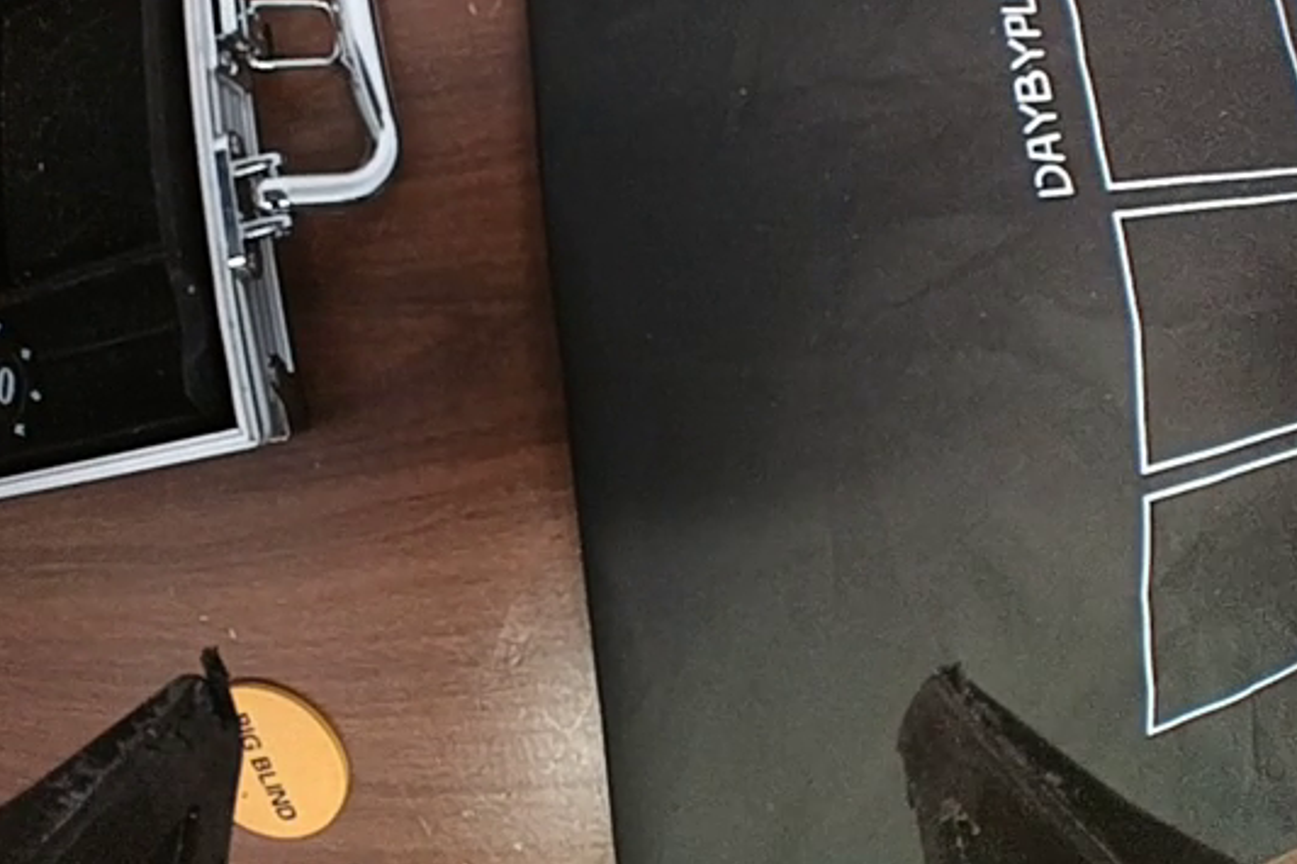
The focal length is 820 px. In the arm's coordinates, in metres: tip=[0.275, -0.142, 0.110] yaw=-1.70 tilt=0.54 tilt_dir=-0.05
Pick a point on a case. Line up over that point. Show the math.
Case: pixel (137, 205)
Where the gripper would land: (595, 580)
Offset right in the picture ≈ -0.120 m
Offset up in the picture ≈ 0.092 m
Picture right, in the arm's axes = (cos(yaw), sin(yaw)) = (cos(-1.70), sin(-1.70)) = (-0.129, -0.992)
Picture up, in the arm's axes = (-sin(yaw), cos(yaw)) = (0.992, -0.129)
Move = offset right × picture right + offset up × picture up = -0.120 × (-0.129, -0.992) + 0.092 × (0.992, -0.129) = (0.107, 0.107) m
New position = tip + move = (0.275, -0.142) + (0.107, 0.107) = (0.382, -0.035) m
Length of the move = √(0.107² + 0.107²) = 0.151 m
Lined up already (within 0.02 m)? 0.151 ≥ 0.02, so no
